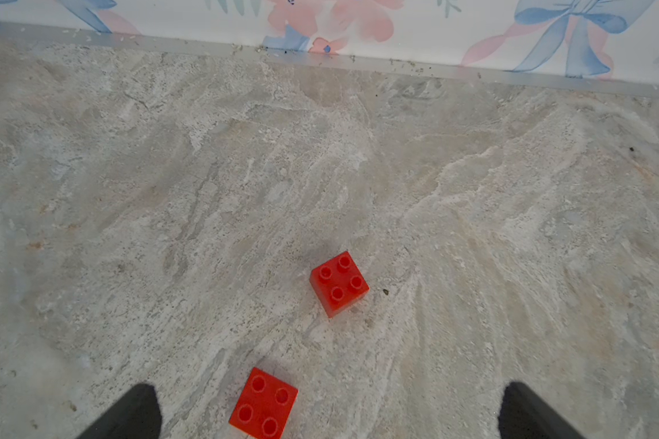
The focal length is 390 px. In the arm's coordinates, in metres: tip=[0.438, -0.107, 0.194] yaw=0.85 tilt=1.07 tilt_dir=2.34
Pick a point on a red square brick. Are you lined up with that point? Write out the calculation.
Red square brick: pixel (264, 407)
Spot straight below the gripper: (294, 432)
Error right in the picture ≈ -0.019 m
Error up in the picture ≈ 0.011 m
Picture right, in the arm's axes = (cos(yaw), sin(yaw)) = (cos(0.85), sin(0.85)) = (0.660, 0.751)
Picture up, in the arm's axes = (-sin(yaw), cos(yaw)) = (-0.751, 0.660)
Move = error right · picture right + error up · picture up = -0.019 · (0.660, 0.751) + 0.011 · (-0.751, 0.660) = (-0.021, -0.007) m
New position = tip + move = (0.438, -0.107) + (-0.021, -0.007) = (0.417, -0.114) m
Length of the move = √((-0.021)² + (-0.007)²) = 0.022 m
Lined up (within 0.02 m)? 0.022 ≥ 0.02, so no
